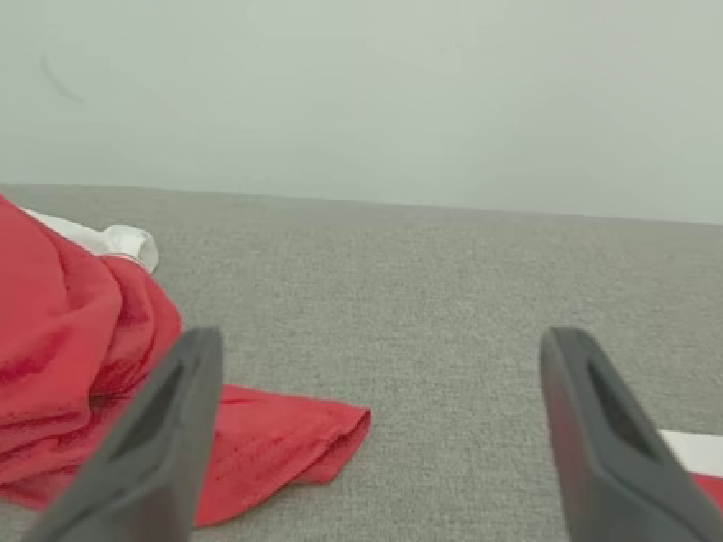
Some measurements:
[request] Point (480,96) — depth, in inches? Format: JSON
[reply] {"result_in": 23.6}
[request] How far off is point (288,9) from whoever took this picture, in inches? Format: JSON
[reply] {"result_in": 22.5}
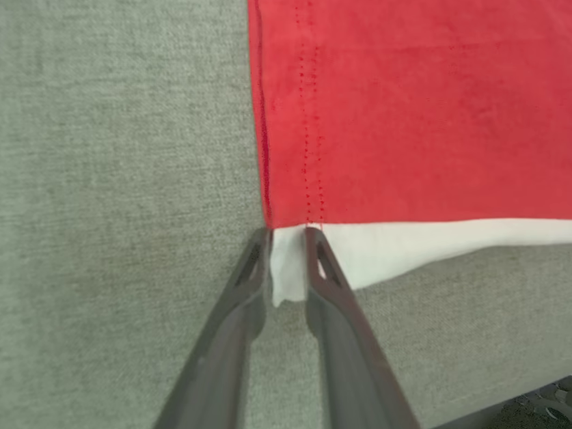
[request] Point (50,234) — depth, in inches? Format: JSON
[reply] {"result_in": 3.3}
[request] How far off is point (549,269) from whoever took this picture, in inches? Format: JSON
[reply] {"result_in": 5.2}
